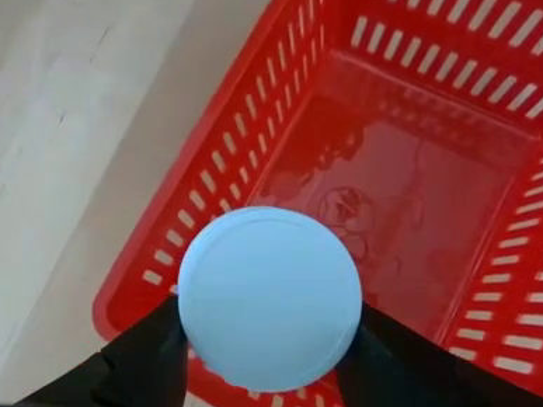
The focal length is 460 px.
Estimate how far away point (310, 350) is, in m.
0.083
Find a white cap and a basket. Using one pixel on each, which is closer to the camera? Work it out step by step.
White cap: pixel (268, 284), depth ≈ 8.5 cm
Basket: pixel (428, 115), depth ≈ 17.7 cm
Depths: 8.5 < 17.7
Answer: white cap
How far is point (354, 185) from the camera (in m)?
0.175
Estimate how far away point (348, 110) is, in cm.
18.1
